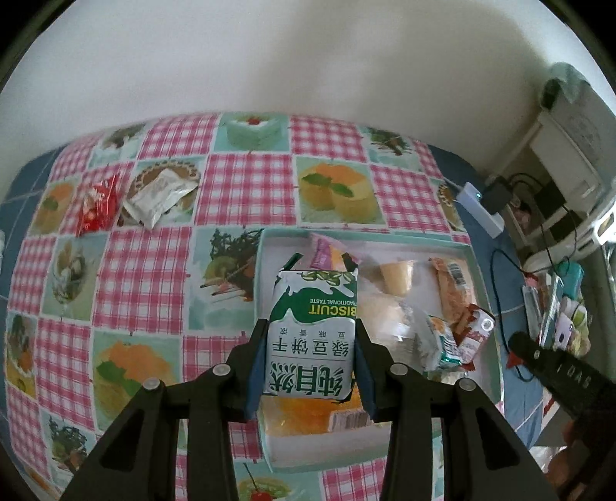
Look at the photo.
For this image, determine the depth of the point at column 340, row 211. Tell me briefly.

It's about 296 mm away.

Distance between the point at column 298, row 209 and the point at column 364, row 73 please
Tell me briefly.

approx 286 mm

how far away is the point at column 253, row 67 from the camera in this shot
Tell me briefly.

Estimated at 281 mm.

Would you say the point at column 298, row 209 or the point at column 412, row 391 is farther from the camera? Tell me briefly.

The more distant is the point at column 298, row 209.

